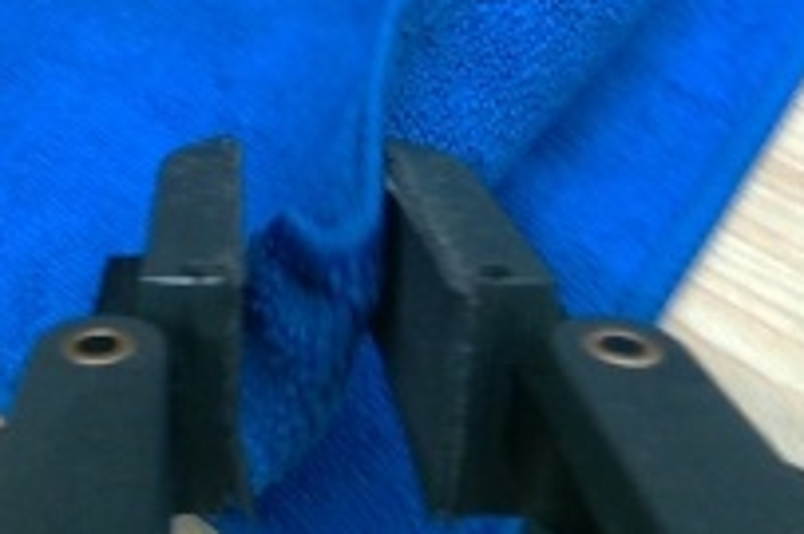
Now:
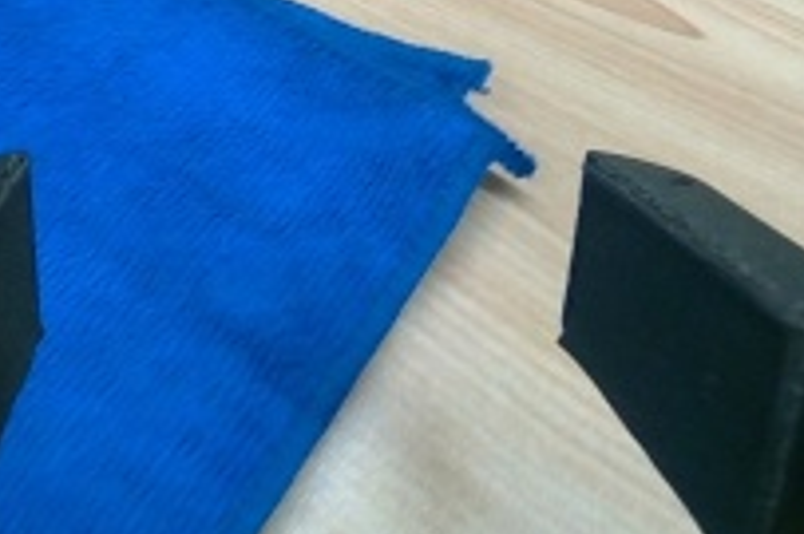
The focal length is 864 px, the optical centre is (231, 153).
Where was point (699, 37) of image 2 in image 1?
out of view
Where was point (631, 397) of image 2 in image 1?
on the gripper
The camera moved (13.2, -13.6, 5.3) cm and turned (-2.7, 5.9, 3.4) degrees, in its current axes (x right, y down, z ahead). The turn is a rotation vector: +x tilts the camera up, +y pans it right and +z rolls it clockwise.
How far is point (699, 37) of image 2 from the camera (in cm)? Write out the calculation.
In image 1: out of view, so can't triangulate
Depth ≈ 18.8 cm
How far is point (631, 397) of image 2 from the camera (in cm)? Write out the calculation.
In image 1: it moves with the camera, so can't triangulate
Depth ≈ 8.2 cm
